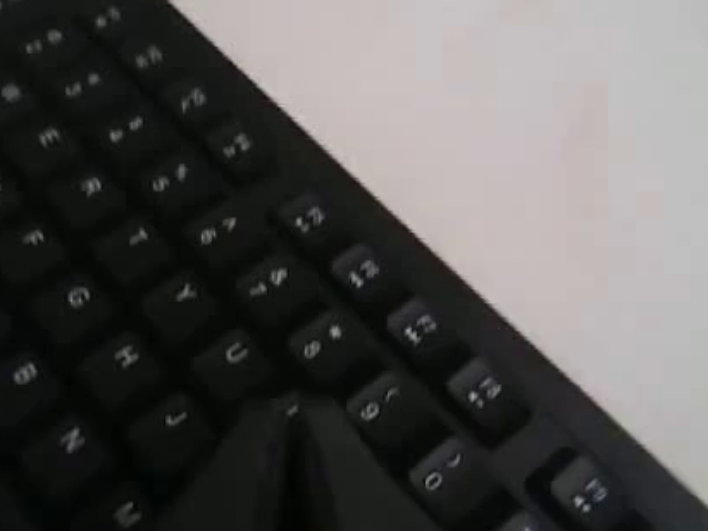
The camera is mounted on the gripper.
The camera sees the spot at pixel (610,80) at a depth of 0.276 meters.
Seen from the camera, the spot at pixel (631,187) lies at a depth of 0.253 meters.
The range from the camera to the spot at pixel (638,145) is 0.262 meters.
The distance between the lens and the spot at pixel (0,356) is 0.175 meters.
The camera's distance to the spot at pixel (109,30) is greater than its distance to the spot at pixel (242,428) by 0.126 meters.
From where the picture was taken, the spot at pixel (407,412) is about 0.180 meters away.
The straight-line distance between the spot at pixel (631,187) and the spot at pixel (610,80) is 0.042 meters.
